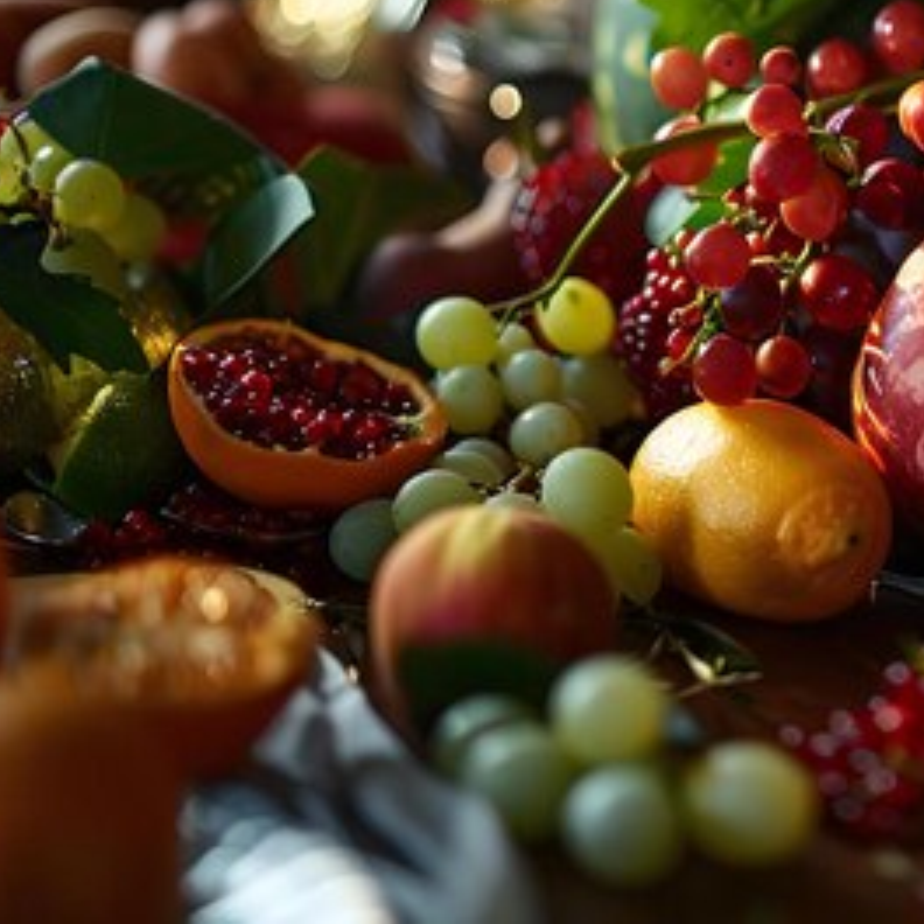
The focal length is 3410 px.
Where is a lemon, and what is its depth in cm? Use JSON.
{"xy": [761, 509], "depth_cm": 69.0}
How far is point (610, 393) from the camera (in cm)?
77.1
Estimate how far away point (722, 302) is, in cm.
72.5
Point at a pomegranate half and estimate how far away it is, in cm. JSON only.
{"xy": [299, 414], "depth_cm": 73.2}
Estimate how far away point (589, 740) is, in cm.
58.2
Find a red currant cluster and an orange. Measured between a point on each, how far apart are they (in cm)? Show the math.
Red currant cluster: pixel (866, 152), depth ≈ 74.0 cm
Orange: pixel (173, 649), depth ≈ 59.9 cm
Difference across the image ≈ 15.3 cm
Depth difference = 74.0 - 59.9 = 14.1 cm
Straight-line distance = √(difference across the image² + depth difference²) = √(15.3² + 14.1²) = 20.8 cm
